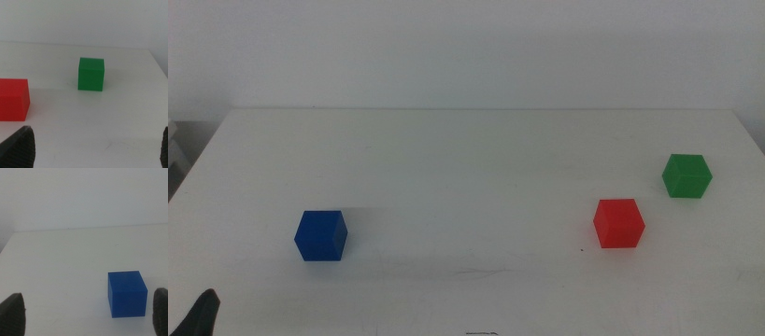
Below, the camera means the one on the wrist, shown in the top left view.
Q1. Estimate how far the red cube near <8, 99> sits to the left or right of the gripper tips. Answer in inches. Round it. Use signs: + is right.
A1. -5

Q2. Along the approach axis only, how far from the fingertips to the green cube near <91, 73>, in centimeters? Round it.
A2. 30

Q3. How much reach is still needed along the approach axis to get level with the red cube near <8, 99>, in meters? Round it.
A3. 0.19

